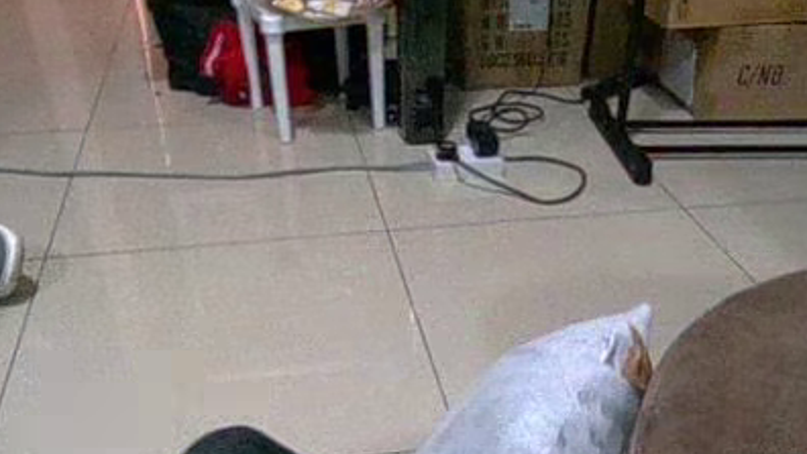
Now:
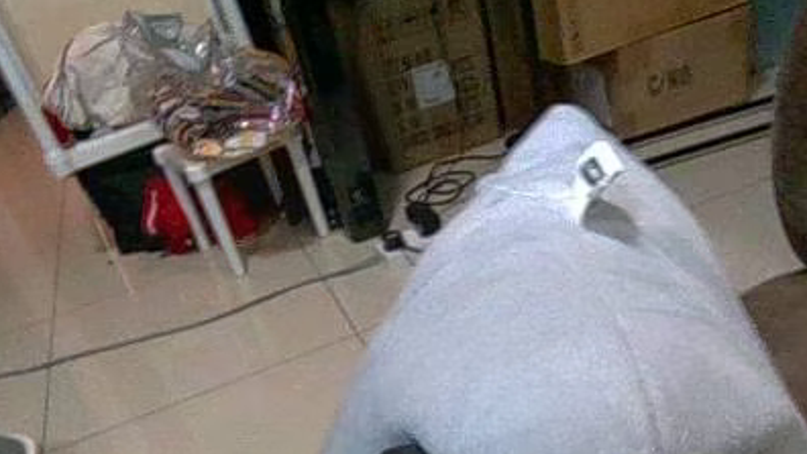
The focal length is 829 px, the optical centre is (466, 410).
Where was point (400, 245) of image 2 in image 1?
[453, 157]
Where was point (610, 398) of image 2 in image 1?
moved
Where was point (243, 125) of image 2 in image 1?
out of view
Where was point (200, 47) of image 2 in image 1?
out of view
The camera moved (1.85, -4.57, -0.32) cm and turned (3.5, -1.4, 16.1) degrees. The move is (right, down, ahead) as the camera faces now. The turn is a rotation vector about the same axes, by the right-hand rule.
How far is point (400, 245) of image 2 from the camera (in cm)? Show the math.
Same point in image 1: (453, 157)
Lens distortion: small
Corrected for the turn = (453, 157) rotated by (-3.5, 1.4, -16.1) degrees = (412, 221)
Shift in y = 221 - 245 = -24 px
Pixels from centre = 221 - 410 = -189 px
Depth = (focal length × move down - pixels from centre × move ahead) / shift = (829 × (-4.57) - (-189) × (-0.32)) / (-24) = (-3788.53 - 60.48) / (-24) = -3849.01 / (-24) = 160.4 cm
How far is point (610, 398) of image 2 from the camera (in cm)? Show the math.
Same point in image 1: it moved, so can't triangulate
Estimated depth ≈ 6.5 cm
